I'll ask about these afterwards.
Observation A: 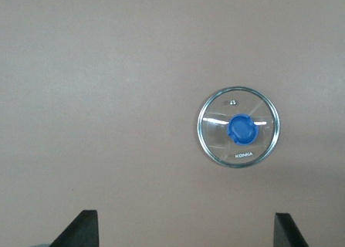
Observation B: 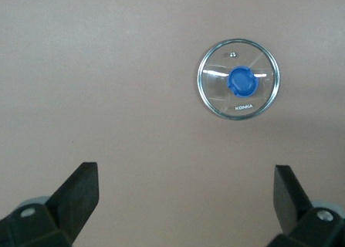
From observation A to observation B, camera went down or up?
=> Down.
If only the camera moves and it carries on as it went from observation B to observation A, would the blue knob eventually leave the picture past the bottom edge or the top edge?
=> The bottom edge.
